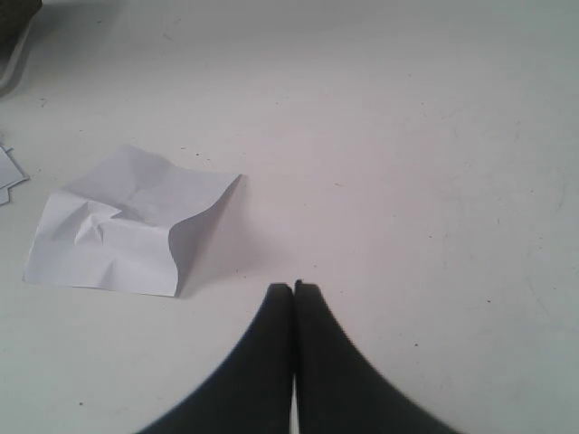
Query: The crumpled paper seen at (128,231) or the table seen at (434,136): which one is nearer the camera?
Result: The crumpled paper.
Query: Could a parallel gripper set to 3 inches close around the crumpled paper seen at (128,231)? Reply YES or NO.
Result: NO.
